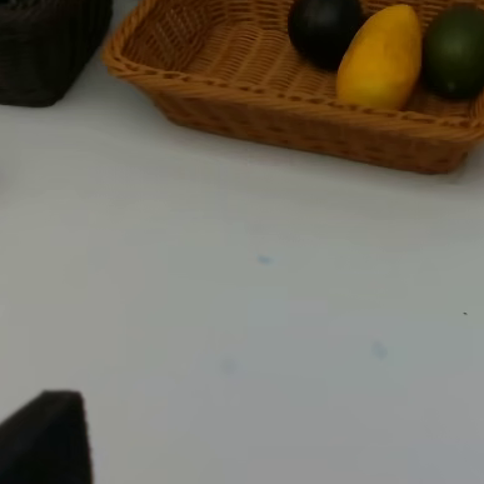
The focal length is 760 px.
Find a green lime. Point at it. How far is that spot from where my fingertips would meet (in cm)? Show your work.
Where the fingertips would meet: pixel (347, 420), depth ≈ 12.0 cm
Green lime: pixel (460, 49), depth ≈ 57.5 cm
Forward = object depth - fingertip depth = 57.5 - 12.0 = 45.5 cm
Right of the fingertips ≈ 9.5 cm
Down from the fingertips ≈ -16.6 cm
Distance = √(forward² + right² + down²) = √(45.5² + 9.5² + (-16.6)²) = 49.4 cm
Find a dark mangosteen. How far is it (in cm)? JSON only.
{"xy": [327, 23], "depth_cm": 59.9}
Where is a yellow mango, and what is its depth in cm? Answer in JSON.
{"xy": [380, 56], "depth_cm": 55.3}
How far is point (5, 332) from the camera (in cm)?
45.0
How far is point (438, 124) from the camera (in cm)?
50.2
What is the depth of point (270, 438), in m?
0.41
